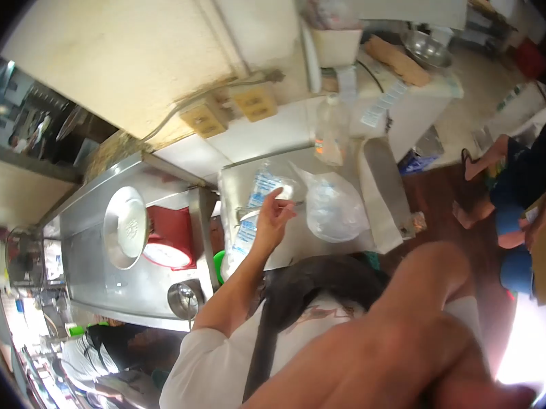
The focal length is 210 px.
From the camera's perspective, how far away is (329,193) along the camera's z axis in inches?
14.46

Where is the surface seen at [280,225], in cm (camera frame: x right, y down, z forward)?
(1.6, 4.5, 45.2)

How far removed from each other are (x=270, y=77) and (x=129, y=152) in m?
0.575

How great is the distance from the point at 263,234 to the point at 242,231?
25.6 cm

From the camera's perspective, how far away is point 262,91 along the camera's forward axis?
1.320ft

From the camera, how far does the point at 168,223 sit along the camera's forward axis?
0.705m

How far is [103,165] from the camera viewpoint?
0.642 meters

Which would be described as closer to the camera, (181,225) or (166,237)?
(166,237)

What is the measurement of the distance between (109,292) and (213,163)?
1.150 m

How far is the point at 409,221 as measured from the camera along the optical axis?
2.156 ft

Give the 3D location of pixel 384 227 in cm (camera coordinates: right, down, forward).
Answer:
(39.4, 8.0, 67.2)

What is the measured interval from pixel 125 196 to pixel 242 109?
1.570 feet

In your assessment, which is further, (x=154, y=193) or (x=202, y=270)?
(x=154, y=193)

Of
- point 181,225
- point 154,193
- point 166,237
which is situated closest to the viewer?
point 166,237

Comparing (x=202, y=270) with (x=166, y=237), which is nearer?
(x=166, y=237)

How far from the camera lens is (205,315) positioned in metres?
0.400

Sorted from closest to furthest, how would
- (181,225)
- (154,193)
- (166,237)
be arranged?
(166,237) → (181,225) → (154,193)

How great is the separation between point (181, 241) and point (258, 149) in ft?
1.464

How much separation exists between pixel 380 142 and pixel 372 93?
29.7 centimetres

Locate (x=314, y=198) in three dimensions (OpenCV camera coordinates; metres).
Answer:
(0.079, -0.011, 0.397)

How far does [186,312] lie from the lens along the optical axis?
2.494 feet

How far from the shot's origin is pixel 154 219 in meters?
0.643

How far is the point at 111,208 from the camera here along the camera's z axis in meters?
0.584
